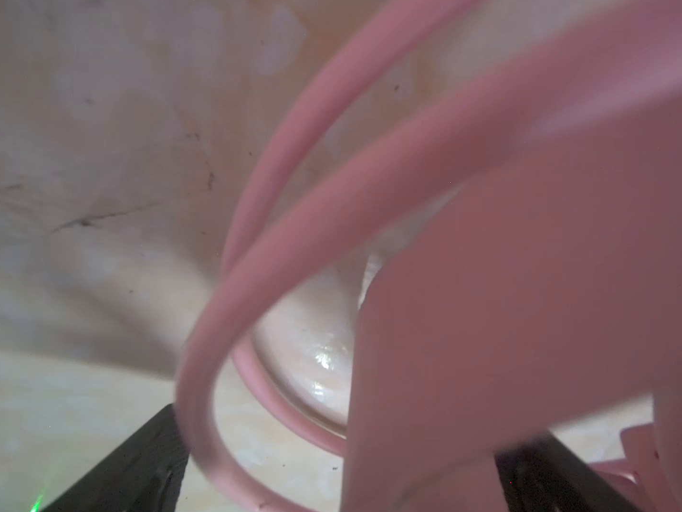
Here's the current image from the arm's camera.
Operator: What depth does the camera see the spot at column 283, row 115 at?
A: 68 millimeters
B: 300 millimeters
C: 142 millimeters
D: 630 millimeters
Robot: A
Operator: How far away does the spot at column 111, row 263 sit from the point where this was shot?
A: 139 millimeters
B: 238 millimeters
C: 82 millimeters
Robot: C
Operator: How far does the camera sit from the spot at column 276, row 322?
A: 101 millimeters
B: 22 millimeters
C: 218 millimeters
D: 47 millimeters
Robot: A
Operator: What distance separates the spot at column 112, row 215 from the camera?
A: 75 millimeters
B: 158 millimeters
C: 35 millimeters
Robot: A
Operator: how far away is the spot at column 456, row 44 from the camera in this shot
A: 66 millimeters
B: 183 millimeters
C: 110 millimeters
Robot: A
Operator: The spot at column 296, row 449 and the spot at column 500, row 48: which is further from the camera?
A: the spot at column 500, row 48
B: the spot at column 296, row 449
Robot: B
Operator: Say how far the spot at column 456, row 44 is from the spot at column 296, row 449.
A: 331 millimeters
B: 148 millimeters
C: 99 millimeters
D: 221 millimeters
Robot: B
